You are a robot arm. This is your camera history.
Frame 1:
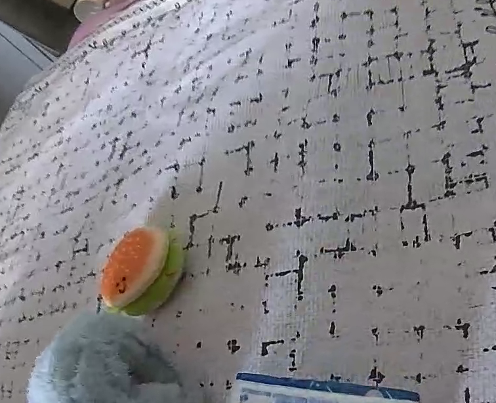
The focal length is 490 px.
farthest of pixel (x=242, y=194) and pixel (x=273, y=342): Pixel (x=242, y=194)
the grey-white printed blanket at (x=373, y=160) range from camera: 26 cm
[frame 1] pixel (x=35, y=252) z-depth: 46 cm
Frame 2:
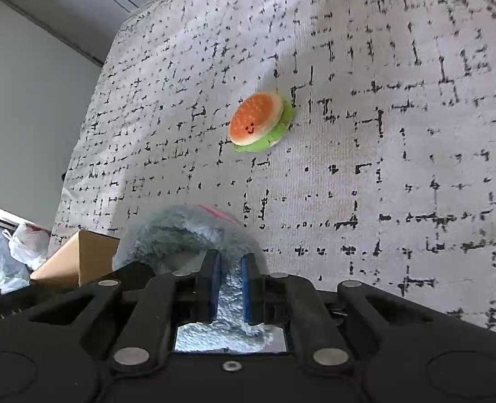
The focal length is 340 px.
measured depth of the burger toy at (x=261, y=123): 28 cm
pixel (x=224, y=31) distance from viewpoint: 43 cm
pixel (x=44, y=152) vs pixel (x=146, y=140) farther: Pixel (x=44, y=152)
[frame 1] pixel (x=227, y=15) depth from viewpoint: 46 cm
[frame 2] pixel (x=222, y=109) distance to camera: 36 cm
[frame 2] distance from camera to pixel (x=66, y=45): 147 cm
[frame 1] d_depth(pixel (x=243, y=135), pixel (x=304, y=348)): 10 cm
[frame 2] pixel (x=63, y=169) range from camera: 147 cm
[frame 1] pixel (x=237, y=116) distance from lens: 34 cm
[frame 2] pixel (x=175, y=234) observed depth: 16 cm
